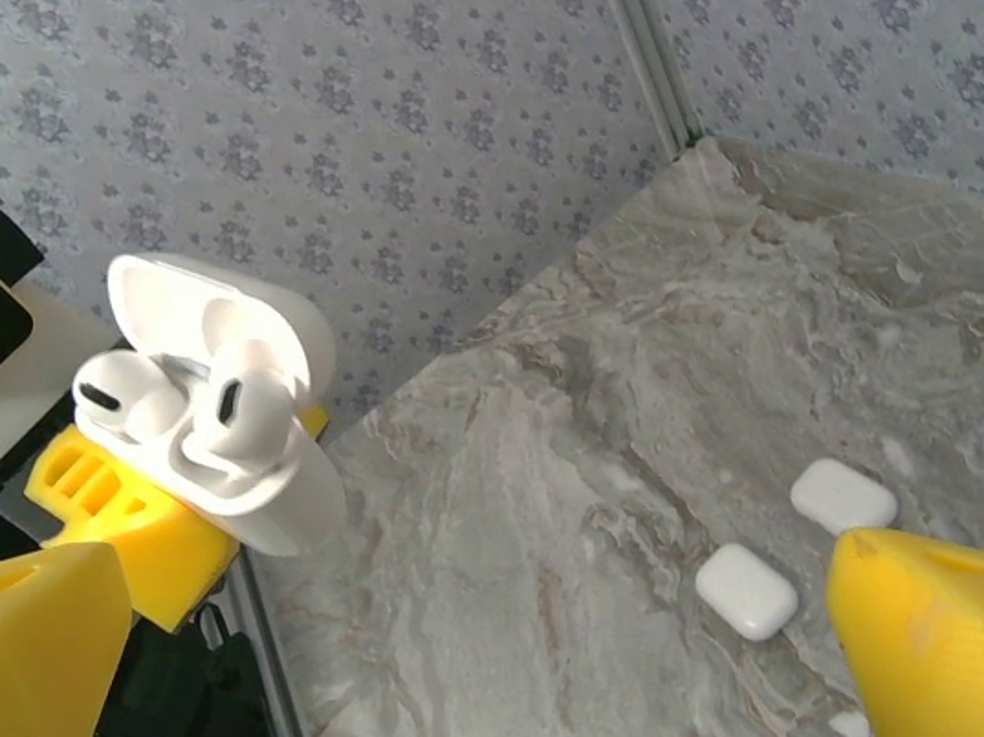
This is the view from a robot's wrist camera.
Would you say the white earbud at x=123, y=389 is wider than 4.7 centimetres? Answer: no
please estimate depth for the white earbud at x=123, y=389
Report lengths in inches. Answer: around 5.4 inches
